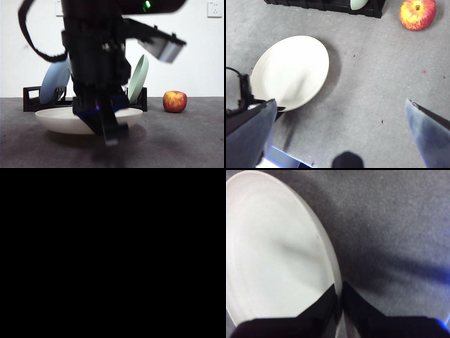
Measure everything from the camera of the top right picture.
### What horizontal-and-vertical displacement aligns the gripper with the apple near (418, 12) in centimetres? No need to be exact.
right by 15 / up by 4

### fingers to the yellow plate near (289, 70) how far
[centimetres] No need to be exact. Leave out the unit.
38

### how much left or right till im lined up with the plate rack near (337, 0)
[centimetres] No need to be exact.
left by 2

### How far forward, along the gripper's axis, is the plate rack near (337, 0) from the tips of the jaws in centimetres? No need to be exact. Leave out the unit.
45

